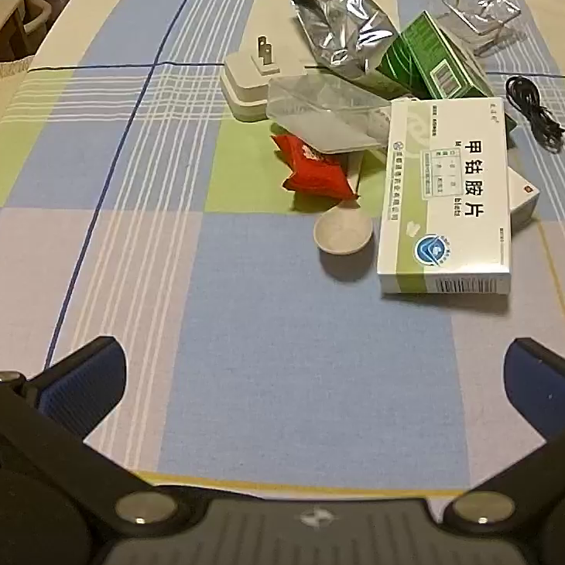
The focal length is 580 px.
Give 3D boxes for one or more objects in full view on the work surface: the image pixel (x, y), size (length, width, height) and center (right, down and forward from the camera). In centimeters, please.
white cardboard box: [445, 227]; [11.7, 7.0, 6.0]; [9.4, -4.7, 32.7] cm
red snack packet: [314, 172]; [5.3, 4.2, 2.4]; [1.9, -7.4, 37.1] cm

